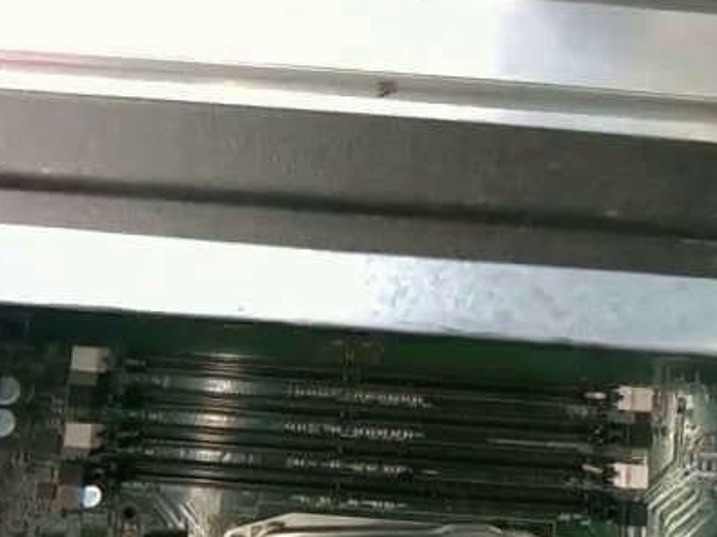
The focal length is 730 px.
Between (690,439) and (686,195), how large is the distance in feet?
0.540

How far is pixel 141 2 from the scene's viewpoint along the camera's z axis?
256mm

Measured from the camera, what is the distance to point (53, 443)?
0.694ft

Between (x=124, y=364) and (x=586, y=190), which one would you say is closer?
(x=586, y=190)

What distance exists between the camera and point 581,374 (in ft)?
0.662

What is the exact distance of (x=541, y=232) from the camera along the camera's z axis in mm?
63

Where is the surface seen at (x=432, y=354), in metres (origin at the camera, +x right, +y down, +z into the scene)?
(0.021, 0.025, 0.207)

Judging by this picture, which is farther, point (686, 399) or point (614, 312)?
point (686, 399)

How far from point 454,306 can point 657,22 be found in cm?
22.2

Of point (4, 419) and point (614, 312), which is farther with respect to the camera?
point (4, 419)

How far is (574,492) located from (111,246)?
6.66 inches

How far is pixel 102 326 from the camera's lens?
0.212 m

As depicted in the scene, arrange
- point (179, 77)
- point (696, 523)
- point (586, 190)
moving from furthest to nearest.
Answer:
1. point (179, 77)
2. point (696, 523)
3. point (586, 190)

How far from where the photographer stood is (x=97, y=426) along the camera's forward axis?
0.638 feet

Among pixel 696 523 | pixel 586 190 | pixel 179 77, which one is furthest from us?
pixel 179 77

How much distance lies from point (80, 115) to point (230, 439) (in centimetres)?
15.5

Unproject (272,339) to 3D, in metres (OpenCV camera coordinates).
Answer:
(-0.025, 0.021, 0.211)

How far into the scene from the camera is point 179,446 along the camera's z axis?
0.681ft

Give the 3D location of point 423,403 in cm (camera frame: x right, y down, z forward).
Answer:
(1.9, 3.9, 20.5)

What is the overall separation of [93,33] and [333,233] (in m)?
0.224

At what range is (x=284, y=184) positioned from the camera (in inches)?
2.49

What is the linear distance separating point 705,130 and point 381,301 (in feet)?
0.704

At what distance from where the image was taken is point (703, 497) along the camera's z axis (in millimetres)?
196
